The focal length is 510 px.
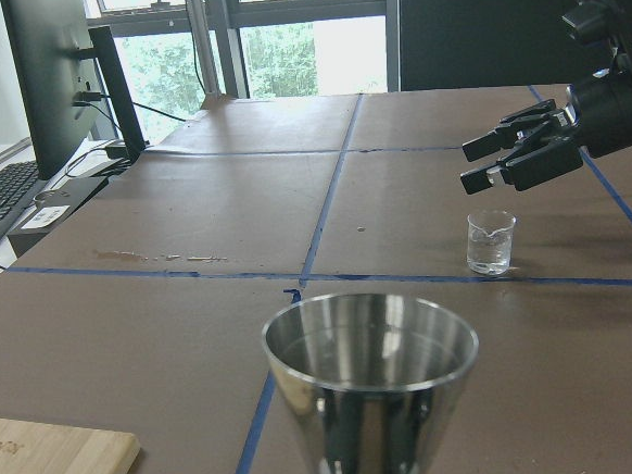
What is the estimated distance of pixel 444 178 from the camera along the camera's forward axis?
78.7 centimetres

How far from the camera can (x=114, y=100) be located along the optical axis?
103.9 centimetres

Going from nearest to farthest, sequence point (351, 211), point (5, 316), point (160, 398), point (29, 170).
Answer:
point (160, 398) → point (5, 316) → point (351, 211) → point (29, 170)

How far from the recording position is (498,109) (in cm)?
106.1

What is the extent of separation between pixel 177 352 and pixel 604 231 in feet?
1.69

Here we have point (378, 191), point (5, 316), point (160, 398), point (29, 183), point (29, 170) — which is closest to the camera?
point (160, 398)

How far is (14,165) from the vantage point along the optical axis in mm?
1274

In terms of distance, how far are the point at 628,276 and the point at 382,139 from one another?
20.99 inches

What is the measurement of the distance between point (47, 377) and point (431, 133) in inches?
30.03

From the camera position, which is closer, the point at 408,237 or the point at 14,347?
the point at 14,347

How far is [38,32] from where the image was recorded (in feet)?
2.63

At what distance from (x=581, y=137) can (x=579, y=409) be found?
0.23 m

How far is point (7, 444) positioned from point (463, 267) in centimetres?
46.5

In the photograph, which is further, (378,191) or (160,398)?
(378,191)

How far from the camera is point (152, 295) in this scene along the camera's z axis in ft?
1.92

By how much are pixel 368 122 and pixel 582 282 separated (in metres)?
0.64

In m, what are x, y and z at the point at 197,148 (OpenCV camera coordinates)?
(-0.239, -0.178, 1.020)

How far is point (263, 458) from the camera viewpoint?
38.3 cm

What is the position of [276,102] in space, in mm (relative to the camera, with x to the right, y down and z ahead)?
(-99, -336, 1264)

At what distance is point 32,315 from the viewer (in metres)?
0.57

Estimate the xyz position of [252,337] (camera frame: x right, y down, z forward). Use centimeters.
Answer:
(-6.3, 10.0, 50.5)

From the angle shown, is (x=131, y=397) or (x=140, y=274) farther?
(x=140, y=274)

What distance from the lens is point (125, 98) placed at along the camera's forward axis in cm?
104.5
